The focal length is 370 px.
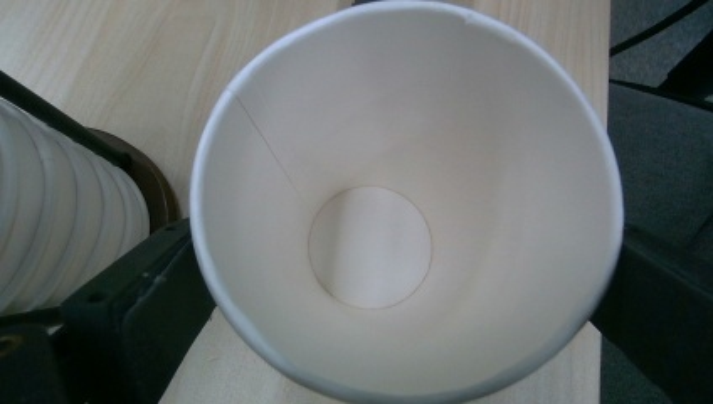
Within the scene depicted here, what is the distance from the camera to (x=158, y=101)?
195 millimetres

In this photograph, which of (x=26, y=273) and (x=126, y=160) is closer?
(x=26, y=273)

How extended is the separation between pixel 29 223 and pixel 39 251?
0.033 feet

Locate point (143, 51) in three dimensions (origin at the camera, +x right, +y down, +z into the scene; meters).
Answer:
(-0.119, -0.084, 0.202)

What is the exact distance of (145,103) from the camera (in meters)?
0.194

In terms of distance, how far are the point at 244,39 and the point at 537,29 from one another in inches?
6.93

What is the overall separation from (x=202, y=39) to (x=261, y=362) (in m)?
0.176

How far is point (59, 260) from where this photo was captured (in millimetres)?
118

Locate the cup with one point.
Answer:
[404, 202]

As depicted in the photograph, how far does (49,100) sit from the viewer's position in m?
0.192

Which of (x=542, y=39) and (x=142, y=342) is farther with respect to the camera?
(x=542, y=39)

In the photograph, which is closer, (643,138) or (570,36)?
(570,36)

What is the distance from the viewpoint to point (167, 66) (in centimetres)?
20.1

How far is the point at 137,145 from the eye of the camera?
18.8cm

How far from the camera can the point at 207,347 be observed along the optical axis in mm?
167

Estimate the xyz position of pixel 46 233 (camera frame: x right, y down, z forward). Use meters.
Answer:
(-0.095, 0.009, 0.111)

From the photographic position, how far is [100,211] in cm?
13.5
